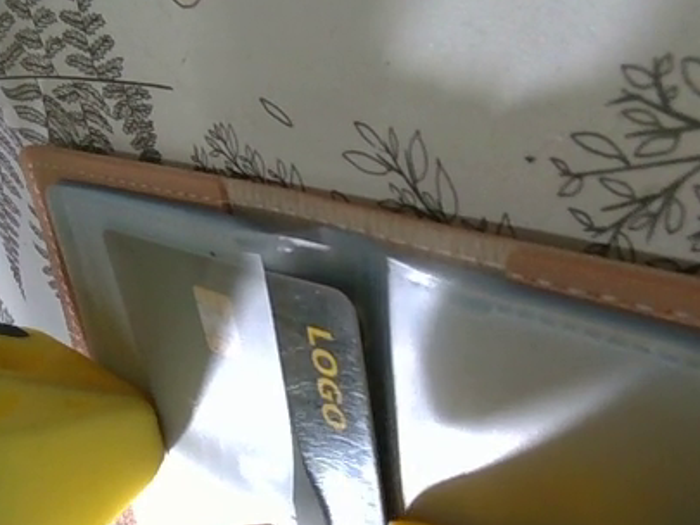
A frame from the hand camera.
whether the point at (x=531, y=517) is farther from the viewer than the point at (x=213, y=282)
No.

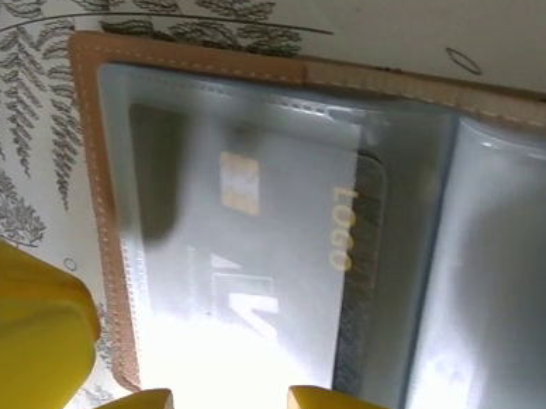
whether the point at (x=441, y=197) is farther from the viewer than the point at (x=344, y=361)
No.

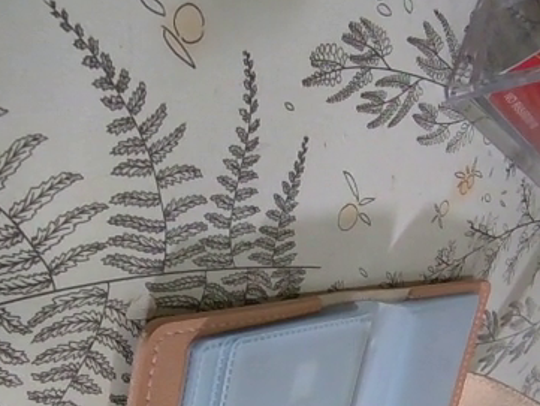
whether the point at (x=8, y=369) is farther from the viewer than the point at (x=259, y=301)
No.

